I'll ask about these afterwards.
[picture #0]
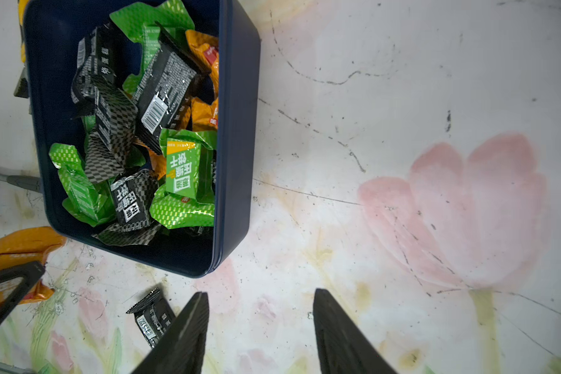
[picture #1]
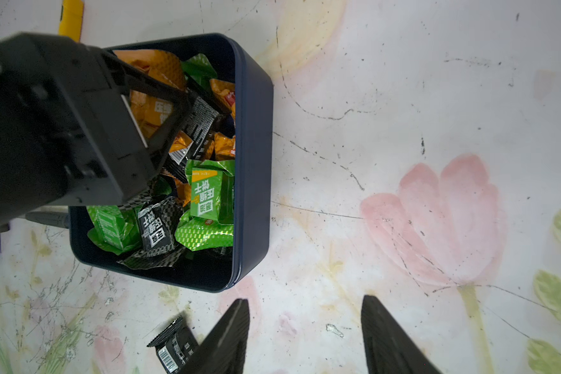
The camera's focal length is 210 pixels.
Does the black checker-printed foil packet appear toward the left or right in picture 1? left
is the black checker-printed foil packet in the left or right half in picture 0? left
